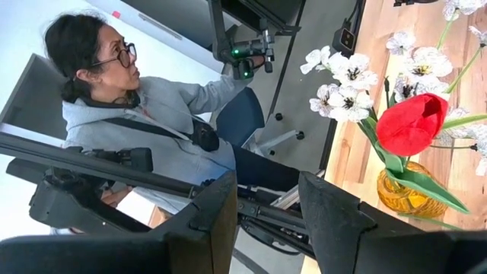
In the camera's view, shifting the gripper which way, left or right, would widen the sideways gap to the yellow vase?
left
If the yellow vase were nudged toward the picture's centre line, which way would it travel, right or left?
left
